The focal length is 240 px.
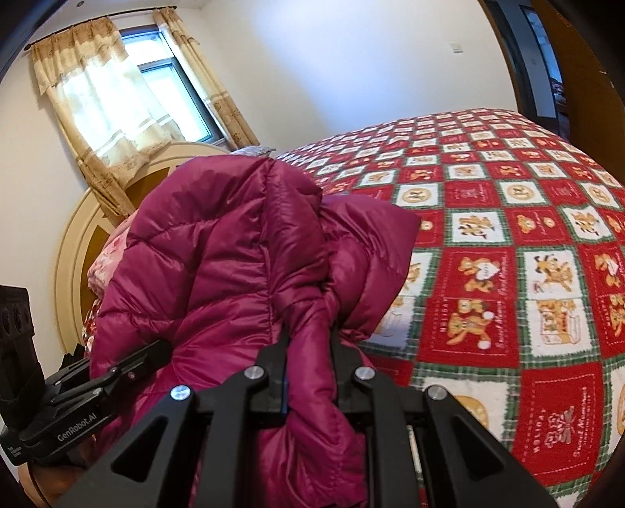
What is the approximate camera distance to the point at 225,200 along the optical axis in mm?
153

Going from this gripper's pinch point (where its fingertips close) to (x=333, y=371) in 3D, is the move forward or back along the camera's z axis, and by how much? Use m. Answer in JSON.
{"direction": "back", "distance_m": 0.049}

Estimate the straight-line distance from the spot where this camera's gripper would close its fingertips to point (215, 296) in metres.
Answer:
0.06

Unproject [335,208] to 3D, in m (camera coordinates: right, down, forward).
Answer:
(0.019, -0.037, 0.147)

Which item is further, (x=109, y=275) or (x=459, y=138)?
(x=109, y=275)

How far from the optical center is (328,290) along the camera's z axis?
4.62 inches

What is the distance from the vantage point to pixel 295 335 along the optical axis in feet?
0.33

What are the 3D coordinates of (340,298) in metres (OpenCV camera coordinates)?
(0.017, 0.016, 0.117)

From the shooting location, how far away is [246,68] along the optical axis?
5.637 feet

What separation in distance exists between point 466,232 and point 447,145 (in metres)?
0.42

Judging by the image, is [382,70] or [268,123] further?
[268,123]

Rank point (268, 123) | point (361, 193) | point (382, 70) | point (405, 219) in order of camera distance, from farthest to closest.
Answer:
1. point (268, 123)
2. point (382, 70)
3. point (361, 193)
4. point (405, 219)

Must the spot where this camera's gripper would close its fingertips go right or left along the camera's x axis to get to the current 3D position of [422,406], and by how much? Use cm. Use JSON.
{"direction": "right", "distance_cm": 3.7}

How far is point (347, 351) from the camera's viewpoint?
8.9 centimetres

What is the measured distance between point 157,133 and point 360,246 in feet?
5.58

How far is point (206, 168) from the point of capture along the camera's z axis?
0.515 feet

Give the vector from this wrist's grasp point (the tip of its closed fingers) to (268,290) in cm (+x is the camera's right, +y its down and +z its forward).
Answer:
(-2.2, -2.3, 0.3)

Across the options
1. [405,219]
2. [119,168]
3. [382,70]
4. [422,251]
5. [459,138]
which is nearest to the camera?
[405,219]

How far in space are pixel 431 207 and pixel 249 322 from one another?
32.9cm

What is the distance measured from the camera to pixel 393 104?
1.61 meters

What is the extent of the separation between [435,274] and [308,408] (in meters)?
0.22

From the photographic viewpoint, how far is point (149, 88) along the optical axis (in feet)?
3.57

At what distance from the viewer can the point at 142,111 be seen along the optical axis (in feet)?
3.49

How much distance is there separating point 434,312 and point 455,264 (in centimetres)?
7.0

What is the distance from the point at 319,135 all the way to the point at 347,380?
2.38 meters

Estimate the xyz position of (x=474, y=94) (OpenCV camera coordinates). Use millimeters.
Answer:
(1413, -1431, 1213)
